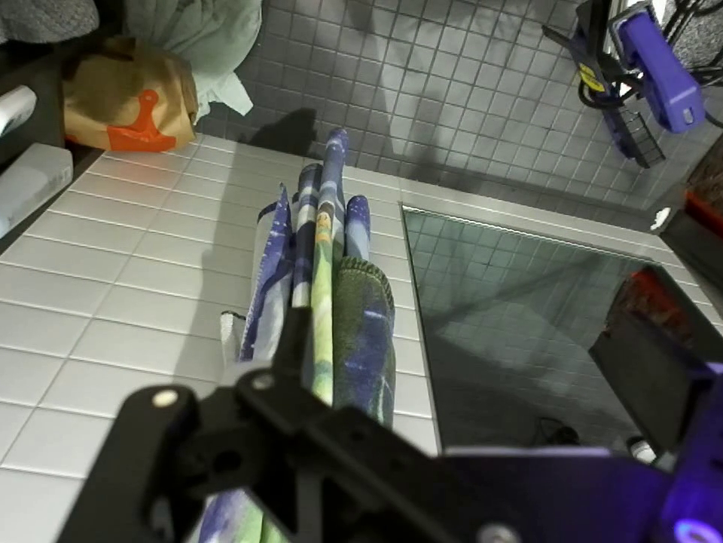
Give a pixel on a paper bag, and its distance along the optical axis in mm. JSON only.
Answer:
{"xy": [128, 98], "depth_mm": 938}

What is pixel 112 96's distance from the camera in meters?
0.930

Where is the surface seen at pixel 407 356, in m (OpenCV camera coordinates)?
(0.068, 0.126, 0.818)

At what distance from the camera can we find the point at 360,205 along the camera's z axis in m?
0.904

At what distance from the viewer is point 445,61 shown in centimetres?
121.2

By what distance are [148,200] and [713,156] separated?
1.289m

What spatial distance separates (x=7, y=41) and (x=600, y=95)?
76.7 centimetres

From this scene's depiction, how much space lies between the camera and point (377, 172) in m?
1.366

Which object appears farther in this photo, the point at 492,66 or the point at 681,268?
the point at 681,268

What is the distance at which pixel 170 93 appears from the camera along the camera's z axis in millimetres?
971

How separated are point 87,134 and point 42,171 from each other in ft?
0.476

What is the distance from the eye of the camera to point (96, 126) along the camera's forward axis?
93.7cm

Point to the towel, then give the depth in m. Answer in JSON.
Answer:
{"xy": [364, 340], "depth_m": 0.581}

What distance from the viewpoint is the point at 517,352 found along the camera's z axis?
1.753 m

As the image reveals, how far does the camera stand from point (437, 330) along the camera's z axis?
1696mm

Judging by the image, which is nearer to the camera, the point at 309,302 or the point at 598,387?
the point at 309,302

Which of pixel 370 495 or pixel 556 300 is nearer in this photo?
pixel 370 495

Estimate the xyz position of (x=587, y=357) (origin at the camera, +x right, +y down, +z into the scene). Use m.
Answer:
(0.714, 0.271, 1.747)

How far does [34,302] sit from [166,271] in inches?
7.17
